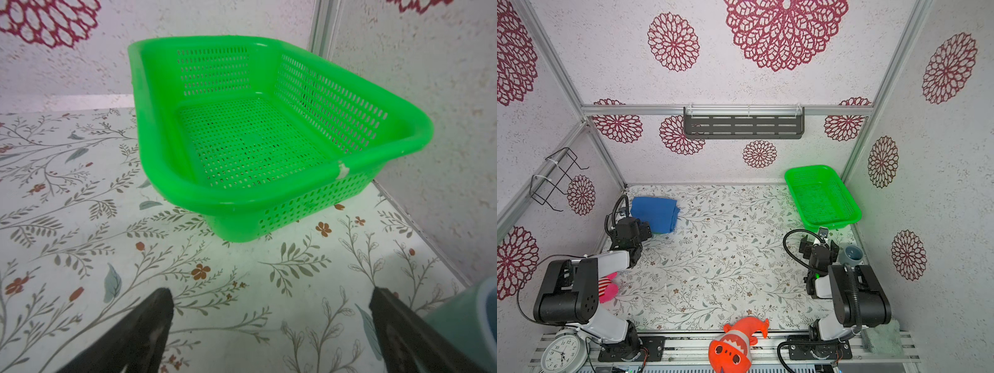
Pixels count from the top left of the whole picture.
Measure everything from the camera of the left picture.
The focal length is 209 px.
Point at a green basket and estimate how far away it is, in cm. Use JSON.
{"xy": [397, 149], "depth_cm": 16.1}
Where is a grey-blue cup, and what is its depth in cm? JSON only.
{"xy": [451, 322], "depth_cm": 12.2}
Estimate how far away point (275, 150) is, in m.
0.307
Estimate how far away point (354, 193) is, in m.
0.243
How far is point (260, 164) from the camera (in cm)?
28.1
